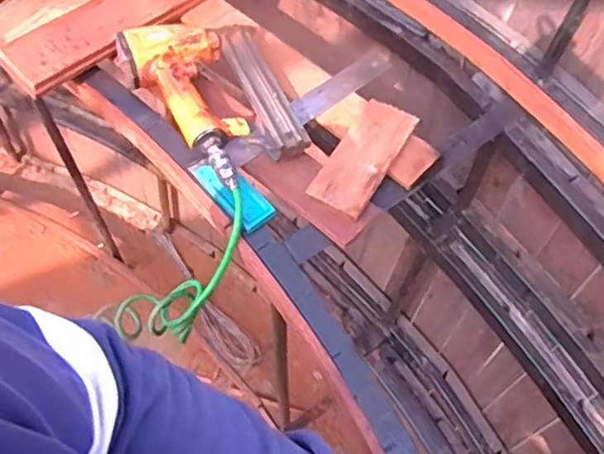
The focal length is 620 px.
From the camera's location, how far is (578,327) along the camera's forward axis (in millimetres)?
844

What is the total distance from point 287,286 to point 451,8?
44.7 centimetres

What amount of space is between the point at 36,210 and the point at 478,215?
1.20m

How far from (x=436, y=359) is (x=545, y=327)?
0.30m

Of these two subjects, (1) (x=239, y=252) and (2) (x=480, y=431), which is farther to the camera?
(1) (x=239, y=252)

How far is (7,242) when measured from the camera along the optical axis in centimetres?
163.3

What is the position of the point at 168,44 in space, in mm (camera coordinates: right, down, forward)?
(-162, -222, 752)

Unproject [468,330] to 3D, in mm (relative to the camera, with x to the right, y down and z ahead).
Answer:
(287, 178, 1066)

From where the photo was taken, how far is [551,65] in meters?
0.74

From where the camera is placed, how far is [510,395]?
101.3 centimetres

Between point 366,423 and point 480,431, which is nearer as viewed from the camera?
point 366,423

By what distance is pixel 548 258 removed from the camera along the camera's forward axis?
883 millimetres

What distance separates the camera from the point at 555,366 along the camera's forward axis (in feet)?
2.83

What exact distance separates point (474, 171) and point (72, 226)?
3.701ft

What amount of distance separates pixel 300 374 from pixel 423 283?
45.1 centimetres

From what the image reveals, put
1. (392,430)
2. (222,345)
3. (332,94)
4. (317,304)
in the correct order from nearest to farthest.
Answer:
(392,430), (317,304), (332,94), (222,345)

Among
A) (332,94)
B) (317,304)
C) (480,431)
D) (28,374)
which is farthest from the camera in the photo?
(480,431)

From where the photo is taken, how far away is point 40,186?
1.70 m

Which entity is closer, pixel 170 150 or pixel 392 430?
pixel 392 430

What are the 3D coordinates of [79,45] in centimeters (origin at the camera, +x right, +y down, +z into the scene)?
(-27.5, -22.3, 76.4)

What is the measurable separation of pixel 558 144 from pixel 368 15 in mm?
315

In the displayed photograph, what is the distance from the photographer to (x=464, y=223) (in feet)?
3.15

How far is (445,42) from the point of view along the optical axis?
0.85 meters
